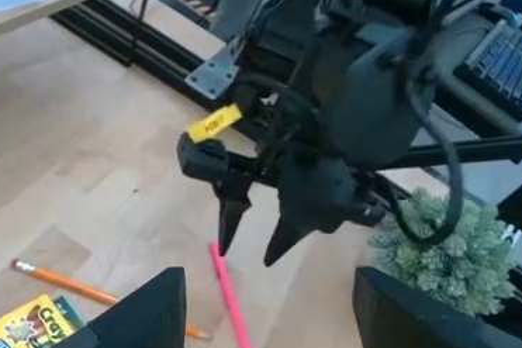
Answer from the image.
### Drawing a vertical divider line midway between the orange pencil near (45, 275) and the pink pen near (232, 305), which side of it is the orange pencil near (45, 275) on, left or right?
left

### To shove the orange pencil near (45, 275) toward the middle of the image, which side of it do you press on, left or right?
left

